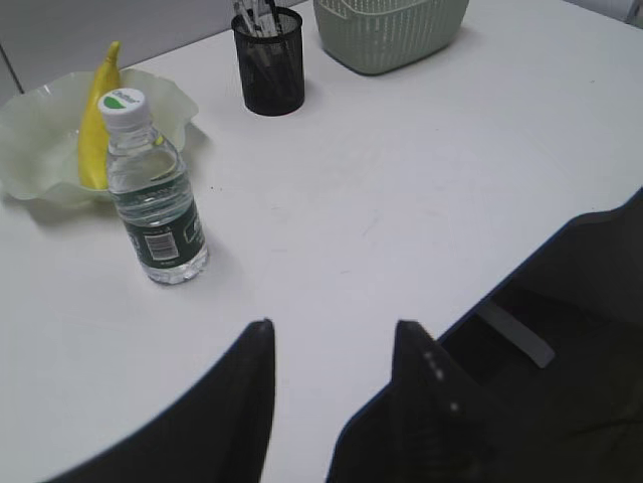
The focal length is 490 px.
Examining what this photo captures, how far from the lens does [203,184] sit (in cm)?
52.5

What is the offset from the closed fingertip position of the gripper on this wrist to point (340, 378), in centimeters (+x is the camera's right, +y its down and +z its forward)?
(1.1, 8.4, 25.6)

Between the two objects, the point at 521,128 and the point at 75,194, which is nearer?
the point at 75,194

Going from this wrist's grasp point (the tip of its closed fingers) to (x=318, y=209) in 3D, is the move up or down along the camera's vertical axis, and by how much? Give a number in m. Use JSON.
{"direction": "up", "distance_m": 0.047}

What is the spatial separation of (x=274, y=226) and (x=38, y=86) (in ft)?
1.278

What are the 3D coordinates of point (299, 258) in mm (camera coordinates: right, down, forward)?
(-21, 34, 455)

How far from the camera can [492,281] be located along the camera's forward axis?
436 mm

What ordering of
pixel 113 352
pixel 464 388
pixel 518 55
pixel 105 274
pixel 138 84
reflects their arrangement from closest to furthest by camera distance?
pixel 464 388, pixel 113 352, pixel 105 274, pixel 138 84, pixel 518 55

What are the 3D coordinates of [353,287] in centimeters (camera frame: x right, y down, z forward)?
(2.7, 5.8, 43.3)

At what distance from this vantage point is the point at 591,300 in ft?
3.525

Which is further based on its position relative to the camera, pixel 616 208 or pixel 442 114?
pixel 442 114

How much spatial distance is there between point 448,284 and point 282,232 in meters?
0.161

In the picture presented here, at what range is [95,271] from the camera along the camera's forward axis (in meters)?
0.447

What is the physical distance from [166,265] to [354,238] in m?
0.172

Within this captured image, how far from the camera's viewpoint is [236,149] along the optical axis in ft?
1.858

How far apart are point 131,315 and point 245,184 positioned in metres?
0.179

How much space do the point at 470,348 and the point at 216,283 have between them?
85.4 cm

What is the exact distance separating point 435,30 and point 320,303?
44.4 centimetres

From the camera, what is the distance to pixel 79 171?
50.8 cm

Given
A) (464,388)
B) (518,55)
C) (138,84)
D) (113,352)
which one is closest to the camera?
(464,388)

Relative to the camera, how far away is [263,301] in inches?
16.65

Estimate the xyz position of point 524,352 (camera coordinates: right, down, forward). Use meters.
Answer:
(0.453, 0.293, 1.113)

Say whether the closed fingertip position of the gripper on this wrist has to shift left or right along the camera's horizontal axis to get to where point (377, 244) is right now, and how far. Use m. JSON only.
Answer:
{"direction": "right", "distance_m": 0.049}

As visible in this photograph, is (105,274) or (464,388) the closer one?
(464,388)

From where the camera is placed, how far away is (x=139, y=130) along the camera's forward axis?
0.341 metres

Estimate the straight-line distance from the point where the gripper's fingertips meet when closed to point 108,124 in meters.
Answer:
0.279

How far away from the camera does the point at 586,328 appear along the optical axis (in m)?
1.166
